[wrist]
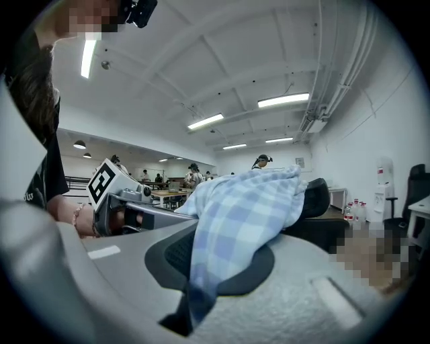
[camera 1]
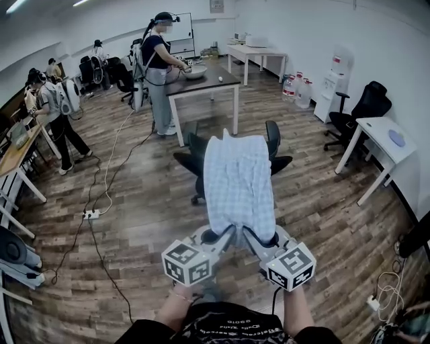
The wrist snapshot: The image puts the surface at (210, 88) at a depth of 2.36 meters.
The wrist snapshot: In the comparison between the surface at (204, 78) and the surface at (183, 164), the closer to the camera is the surface at (204, 78).
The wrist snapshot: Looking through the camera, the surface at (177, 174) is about 5.23 meters away.
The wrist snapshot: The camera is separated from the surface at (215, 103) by 2.91 meters.
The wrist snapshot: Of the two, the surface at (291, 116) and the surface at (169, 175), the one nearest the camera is the surface at (291, 116).
